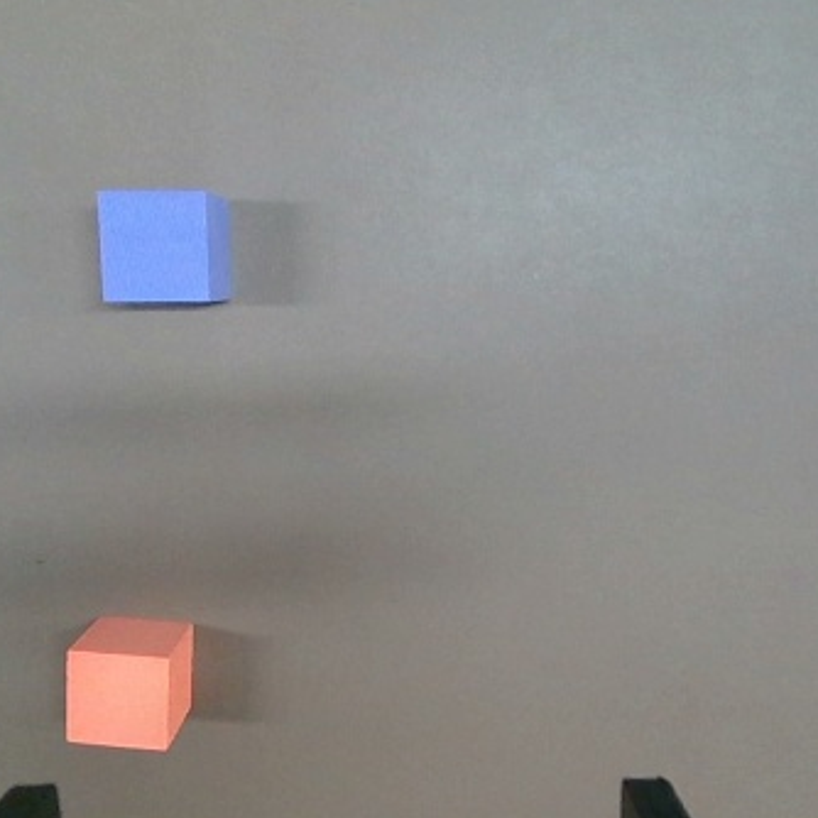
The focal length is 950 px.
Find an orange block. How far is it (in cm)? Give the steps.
Pixel: (131, 667)
Endpoints: (124, 745), (132, 618)
Span in pixels = sqrt((132 - 124)^2 + (745 - 618)^2) = 127 px
Actual span ≈ 7.9 cm
Distance from the camera = focal length * actual span / span in pixels = 950 * 7.9 / 127 = 59.1 cm
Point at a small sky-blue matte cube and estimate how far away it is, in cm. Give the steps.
Pixel: (162, 238)
Endpoints: (164, 192), (164, 302)
Span in pixels = 302 - 192 = 110 px
Actual span ≈ 5.9 cm
Distance from the camera = focal length * actual span / span in pixels = 950 * 5.9 / 110 = 51.0 cm
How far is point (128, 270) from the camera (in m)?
0.52
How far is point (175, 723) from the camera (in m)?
0.58
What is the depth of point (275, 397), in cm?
59.0
